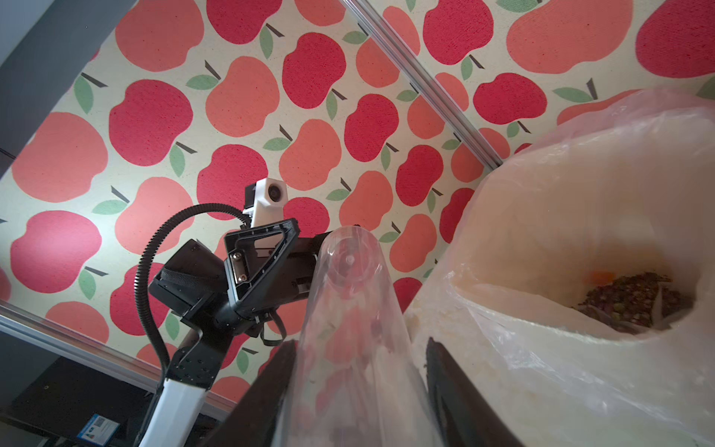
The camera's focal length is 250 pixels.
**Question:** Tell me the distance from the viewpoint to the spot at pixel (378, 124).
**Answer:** 71 cm

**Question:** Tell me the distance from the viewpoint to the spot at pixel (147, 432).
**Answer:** 30 cm

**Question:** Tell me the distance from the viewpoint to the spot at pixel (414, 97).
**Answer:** 73 cm

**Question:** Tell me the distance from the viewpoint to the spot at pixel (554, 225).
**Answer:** 33 cm

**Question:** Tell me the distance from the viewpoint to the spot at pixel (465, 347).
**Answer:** 53 cm

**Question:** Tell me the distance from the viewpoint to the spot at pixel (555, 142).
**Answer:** 29 cm

